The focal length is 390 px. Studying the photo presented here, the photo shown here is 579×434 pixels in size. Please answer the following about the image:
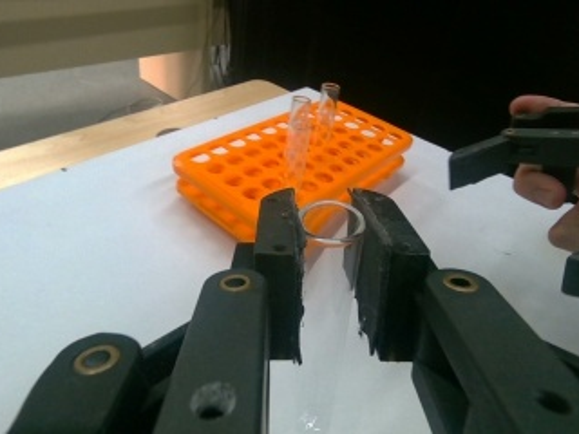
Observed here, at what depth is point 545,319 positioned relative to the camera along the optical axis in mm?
320

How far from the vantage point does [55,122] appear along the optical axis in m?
1.73

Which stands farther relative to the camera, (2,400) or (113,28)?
(113,28)

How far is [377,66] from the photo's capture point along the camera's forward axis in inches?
47.31

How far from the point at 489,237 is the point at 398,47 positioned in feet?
2.95

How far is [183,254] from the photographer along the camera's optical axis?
1.053ft

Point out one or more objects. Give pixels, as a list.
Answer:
- orange rack [279,172]
- clear test tube [324,272]

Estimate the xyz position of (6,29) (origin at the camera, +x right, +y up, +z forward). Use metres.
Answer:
(-0.910, 0.602, 1.239)

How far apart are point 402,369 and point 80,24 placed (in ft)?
5.29

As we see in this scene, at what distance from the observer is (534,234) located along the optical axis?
40.9 cm

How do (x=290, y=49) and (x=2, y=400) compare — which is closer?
(x=2, y=400)

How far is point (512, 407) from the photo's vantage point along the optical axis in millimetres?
47

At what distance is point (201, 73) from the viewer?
1.82 meters

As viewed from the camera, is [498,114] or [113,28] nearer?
[498,114]

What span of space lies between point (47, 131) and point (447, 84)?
1584 mm

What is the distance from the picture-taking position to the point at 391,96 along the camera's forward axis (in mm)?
1201

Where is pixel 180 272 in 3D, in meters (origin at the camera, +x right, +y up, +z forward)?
(-0.085, -0.043, 0.305)

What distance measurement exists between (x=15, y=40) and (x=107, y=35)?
0.32m
